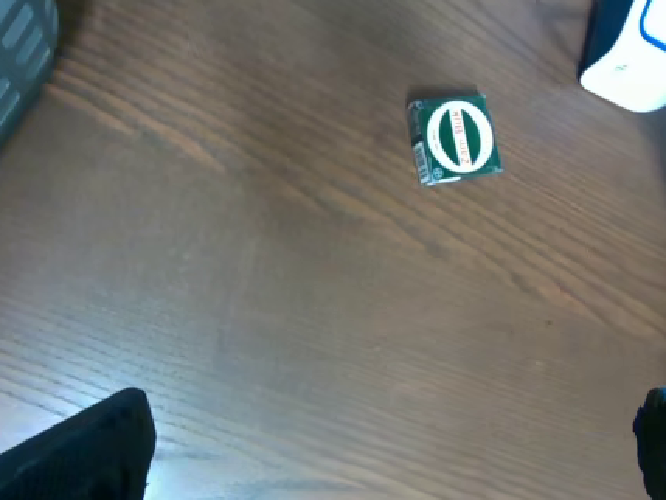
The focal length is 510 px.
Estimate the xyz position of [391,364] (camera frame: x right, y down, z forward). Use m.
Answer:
(0.046, 0.087, 0.385)

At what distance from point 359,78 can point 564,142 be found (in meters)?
0.196

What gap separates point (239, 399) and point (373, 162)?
0.200 meters

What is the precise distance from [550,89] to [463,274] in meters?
0.192

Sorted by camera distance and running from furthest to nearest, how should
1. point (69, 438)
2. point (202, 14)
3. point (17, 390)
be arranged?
point (202, 14), point (17, 390), point (69, 438)

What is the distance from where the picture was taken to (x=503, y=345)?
0.406 metres

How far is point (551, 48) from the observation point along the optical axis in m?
0.439

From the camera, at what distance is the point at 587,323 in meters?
0.426

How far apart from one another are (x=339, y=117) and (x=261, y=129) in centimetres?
6.0

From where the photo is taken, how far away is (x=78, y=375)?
340 mm

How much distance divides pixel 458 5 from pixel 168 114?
0.842 ft

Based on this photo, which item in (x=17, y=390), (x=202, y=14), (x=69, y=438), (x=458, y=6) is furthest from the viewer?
(x=458, y=6)

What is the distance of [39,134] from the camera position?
0.344 m

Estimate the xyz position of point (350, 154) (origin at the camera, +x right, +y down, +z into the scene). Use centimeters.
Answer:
(1.4, -7.4, 38.9)

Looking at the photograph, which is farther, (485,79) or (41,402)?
(485,79)

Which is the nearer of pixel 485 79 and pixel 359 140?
pixel 359 140

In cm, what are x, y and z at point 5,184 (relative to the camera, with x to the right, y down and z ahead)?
(-20.4, -4.2, 33.8)

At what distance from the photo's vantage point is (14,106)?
0.982ft

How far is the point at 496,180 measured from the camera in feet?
1.364

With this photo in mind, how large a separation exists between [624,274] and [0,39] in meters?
0.478

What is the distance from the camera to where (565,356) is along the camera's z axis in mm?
419

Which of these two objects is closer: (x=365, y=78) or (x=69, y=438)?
(x=69, y=438)

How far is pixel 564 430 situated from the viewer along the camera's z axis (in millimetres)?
414
